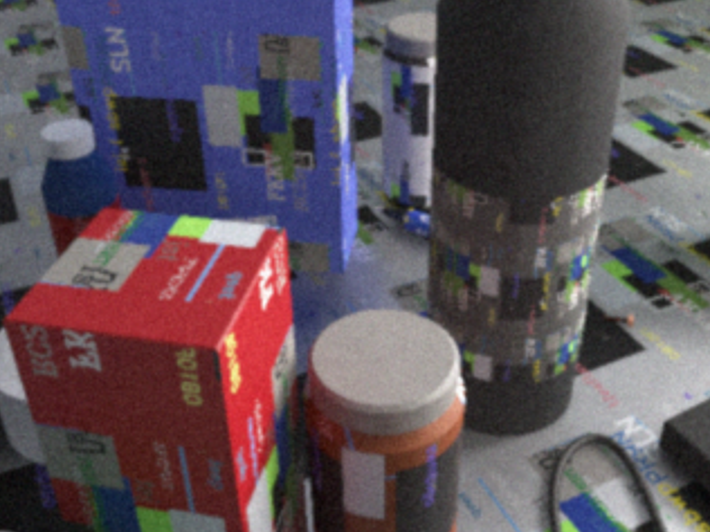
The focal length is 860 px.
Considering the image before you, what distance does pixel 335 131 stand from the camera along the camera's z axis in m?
0.55

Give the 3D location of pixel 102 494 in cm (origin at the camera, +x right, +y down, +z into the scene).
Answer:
(-8.9, 8.0, 31.0)

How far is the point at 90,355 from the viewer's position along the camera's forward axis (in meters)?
0.27

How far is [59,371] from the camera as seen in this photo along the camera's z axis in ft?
0.91

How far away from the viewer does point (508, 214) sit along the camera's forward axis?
0.40m

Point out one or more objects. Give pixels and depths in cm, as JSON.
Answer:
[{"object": "box", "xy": [176, 441], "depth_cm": 28.3}]

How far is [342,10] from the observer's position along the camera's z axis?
20.68 inches

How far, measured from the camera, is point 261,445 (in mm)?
313

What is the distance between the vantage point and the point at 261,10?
1.664 ft

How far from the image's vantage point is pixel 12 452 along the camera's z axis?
48.6 cm
